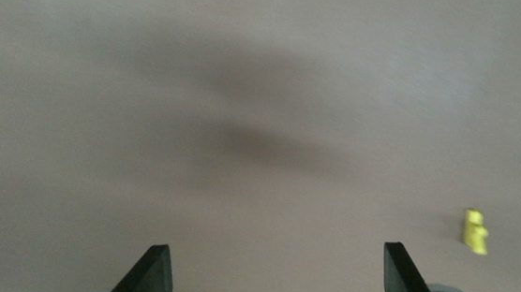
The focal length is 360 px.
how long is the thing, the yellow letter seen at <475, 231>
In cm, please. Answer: 4.2 cm
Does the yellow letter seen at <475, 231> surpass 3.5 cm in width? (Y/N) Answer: N
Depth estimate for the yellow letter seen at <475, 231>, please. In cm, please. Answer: 32.7 cm
